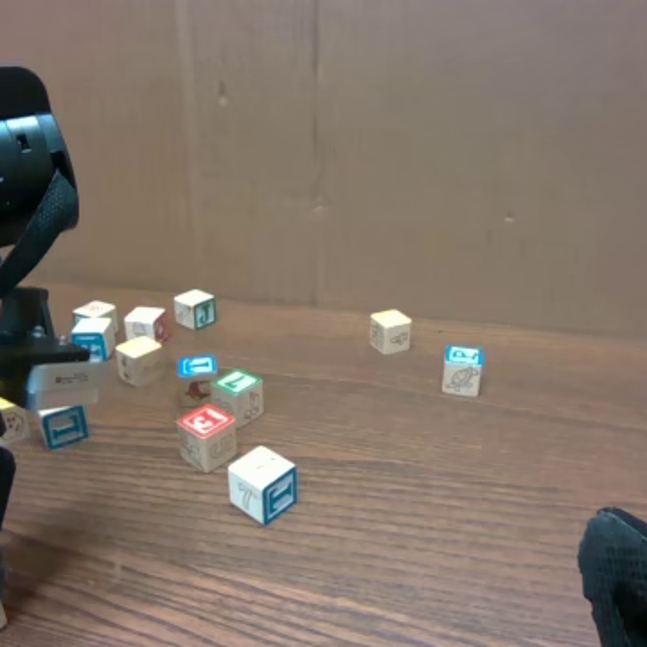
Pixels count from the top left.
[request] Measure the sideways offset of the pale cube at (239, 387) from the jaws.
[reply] Approximately 5.1 cm left.
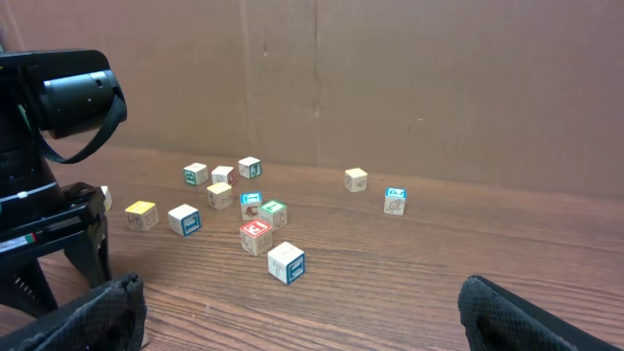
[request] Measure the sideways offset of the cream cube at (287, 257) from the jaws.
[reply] Approximately 2.6 cm left.
